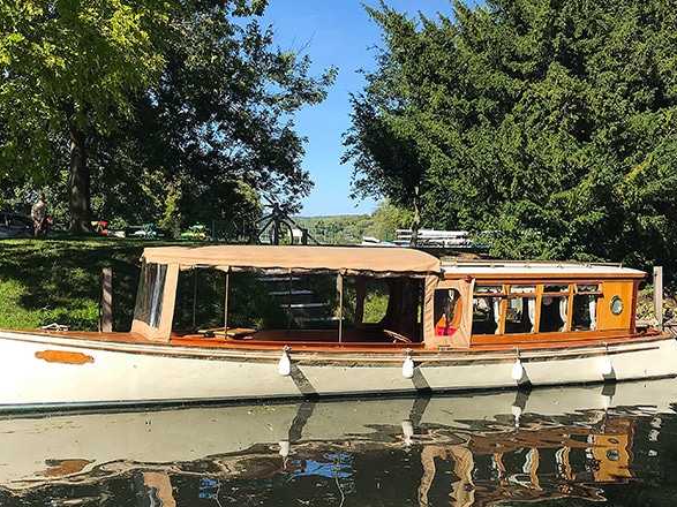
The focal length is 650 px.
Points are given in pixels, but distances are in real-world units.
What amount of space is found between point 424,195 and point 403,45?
5801 mm

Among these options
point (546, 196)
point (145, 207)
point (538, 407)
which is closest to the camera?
point (538, 407)

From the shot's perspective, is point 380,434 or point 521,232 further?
point 521,232

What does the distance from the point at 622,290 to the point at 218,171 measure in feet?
59.0

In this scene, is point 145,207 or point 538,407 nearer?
point 538,407

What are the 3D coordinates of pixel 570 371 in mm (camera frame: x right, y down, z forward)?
(4355, 2221, 12231)

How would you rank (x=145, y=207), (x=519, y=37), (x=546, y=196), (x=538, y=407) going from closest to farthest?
(x=538, y=407)
(x=546, y=196)
(x=519, y=37)
(x=145, y=207)

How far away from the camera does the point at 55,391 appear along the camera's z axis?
9.50m

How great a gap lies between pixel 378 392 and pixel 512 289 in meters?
3.21

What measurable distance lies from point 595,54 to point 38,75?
54.6 ft

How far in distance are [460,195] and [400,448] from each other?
1339 centimetres

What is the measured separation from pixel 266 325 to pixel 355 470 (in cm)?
791

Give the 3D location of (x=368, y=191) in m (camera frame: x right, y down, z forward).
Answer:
(1.52, -3.14, 33.12)

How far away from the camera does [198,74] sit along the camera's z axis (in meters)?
23.7

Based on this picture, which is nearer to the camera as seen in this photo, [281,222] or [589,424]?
[589,424]

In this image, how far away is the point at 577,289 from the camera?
12.6 metres

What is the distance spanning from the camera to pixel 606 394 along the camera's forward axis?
40.2 feet

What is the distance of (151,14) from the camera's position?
12.4 m

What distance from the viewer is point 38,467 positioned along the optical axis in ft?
25.4

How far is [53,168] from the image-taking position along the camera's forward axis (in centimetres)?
2442

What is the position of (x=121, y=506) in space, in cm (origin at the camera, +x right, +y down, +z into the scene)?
(-225, 263, 677)

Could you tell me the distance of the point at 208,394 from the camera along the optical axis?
10255 millimetres

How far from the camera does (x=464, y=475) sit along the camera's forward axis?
7894 millimetres
